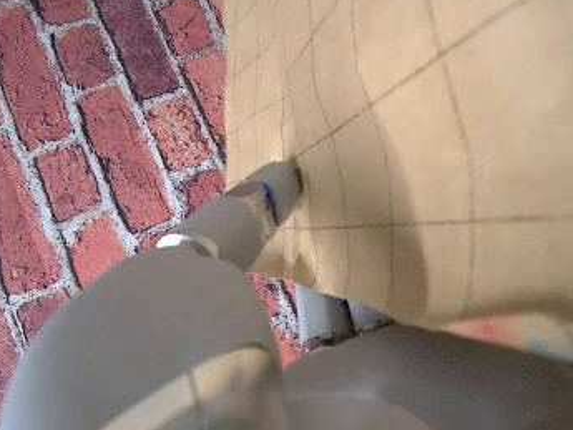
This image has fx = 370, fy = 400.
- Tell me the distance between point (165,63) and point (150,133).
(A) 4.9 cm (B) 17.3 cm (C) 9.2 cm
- C
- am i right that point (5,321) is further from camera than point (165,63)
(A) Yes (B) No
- B
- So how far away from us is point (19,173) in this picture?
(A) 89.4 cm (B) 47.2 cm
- B
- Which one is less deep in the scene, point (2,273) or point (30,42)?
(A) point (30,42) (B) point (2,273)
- B
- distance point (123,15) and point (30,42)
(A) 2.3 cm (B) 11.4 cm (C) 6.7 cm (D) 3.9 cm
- B
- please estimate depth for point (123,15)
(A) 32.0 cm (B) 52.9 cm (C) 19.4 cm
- B
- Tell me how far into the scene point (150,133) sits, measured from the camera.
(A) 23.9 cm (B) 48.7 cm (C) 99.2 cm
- B
